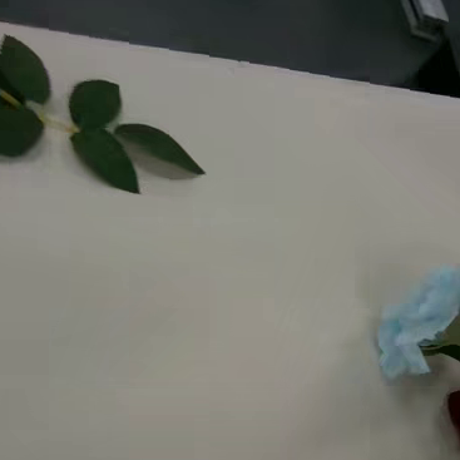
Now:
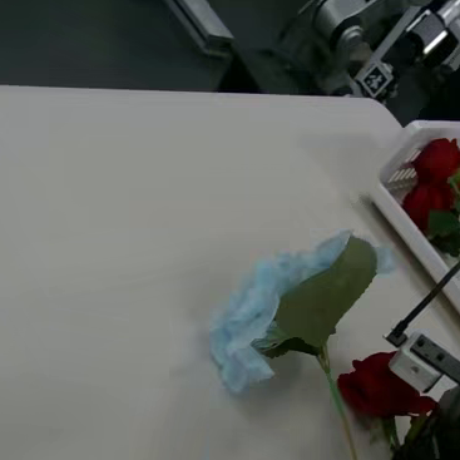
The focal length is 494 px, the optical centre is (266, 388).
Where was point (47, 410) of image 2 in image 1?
[245, 349]
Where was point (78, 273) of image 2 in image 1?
[289, 244]
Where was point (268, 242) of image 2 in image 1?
[446, 250]
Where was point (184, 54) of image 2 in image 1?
[394, 32]
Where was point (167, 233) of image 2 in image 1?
[363, 224]
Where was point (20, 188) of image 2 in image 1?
[261, 162]
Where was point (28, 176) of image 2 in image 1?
[269, 152]
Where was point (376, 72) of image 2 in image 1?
out of view
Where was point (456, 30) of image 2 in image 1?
out of view
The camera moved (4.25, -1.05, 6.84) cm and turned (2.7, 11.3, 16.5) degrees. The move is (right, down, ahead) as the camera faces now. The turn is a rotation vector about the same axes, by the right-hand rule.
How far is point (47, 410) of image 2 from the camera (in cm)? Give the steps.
Same point in image 1: (245, 349)
Lens distortion: small
Corrected for the turn = (245, 349) rotated by (-2.7, -11.3, -16.5) degrees = (140, 393)
Parallax in x = 140 − 47 = 93 px
Pixels from centre = 140 − 266 = -126 px
Depth = (focal length × move right − pixels from centre × move ahead) ÷ parallax = (494 × 4.25 − (-126) × 6.84) ÷ 93 = (2099.5 − (-861.84)) ÷ 93 = 2961.34 ÷ 93 = 31.8 cm
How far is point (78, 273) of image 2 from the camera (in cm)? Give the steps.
Same point in image 1: (289, 244)
Lens distortion: small
Corrected for the turn = (289, 244) rotated by (-2.7, -11.3, -16.5) degrees = (154, 280)
Parallax in x = 154 − 78 = 76 px
Pixels from centre = 154 − 266 = -112 px
Depth = (focal length × move right − pixels from centre × move ahead) ÷ parallax = (494 × 4.25 − (-112) × 6.84) ÷ 76 = (2099.5 − (-766.08)) ÷ 76 = 2865.58 ÷ 76 = 37.7 cm
